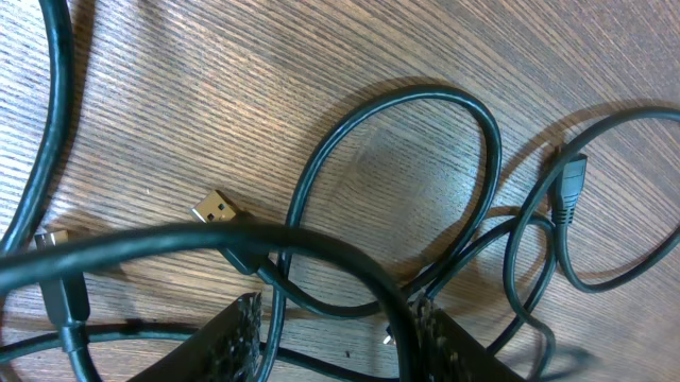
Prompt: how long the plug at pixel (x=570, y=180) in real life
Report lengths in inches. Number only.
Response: 1.6

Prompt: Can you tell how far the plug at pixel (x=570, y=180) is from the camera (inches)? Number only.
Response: 6.8

